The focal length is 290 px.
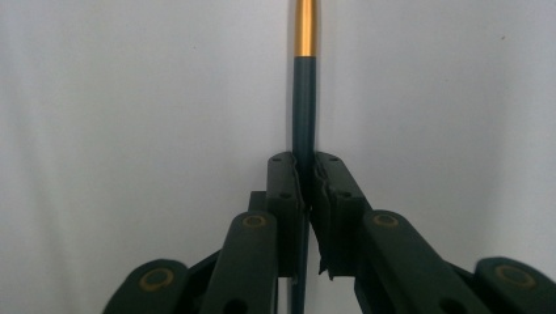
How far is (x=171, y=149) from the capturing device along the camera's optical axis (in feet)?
0.357

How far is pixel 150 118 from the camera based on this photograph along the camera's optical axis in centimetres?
10.6

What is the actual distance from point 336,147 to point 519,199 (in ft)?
0.253

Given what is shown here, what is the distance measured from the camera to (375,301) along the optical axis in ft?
0.201

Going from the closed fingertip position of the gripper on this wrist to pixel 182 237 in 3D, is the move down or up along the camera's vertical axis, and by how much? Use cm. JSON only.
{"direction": "down", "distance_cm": 2.7}

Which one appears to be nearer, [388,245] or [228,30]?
[388,245]

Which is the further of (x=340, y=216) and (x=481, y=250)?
(x=481, y=250)

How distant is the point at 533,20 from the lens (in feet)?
0.323

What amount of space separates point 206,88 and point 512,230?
5.29 inches

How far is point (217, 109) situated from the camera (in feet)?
0.346

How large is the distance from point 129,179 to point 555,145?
6.48 inches

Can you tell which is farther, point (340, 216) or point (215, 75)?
point (215, 75)

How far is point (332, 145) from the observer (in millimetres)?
108

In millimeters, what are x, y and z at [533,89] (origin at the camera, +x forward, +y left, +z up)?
(103, -93, 25)

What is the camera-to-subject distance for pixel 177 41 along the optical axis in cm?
10.0

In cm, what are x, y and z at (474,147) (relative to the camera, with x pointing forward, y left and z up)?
(10.8, -7.5, 0.4)

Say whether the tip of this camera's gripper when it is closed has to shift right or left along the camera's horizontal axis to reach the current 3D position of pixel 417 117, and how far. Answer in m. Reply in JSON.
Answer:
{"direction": "right", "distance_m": 0.043}

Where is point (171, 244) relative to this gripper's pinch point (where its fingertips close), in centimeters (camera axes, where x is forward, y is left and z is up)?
(0.5, 5.3, -3.0)

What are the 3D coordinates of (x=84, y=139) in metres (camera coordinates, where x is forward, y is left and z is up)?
(0.108, 0.073, 0.007)

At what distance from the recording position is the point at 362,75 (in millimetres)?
103

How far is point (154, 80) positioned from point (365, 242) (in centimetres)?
8.9

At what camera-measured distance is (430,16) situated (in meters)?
0.098

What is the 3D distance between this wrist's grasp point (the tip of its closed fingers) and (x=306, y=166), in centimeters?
2.0

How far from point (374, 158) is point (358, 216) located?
4.5cm
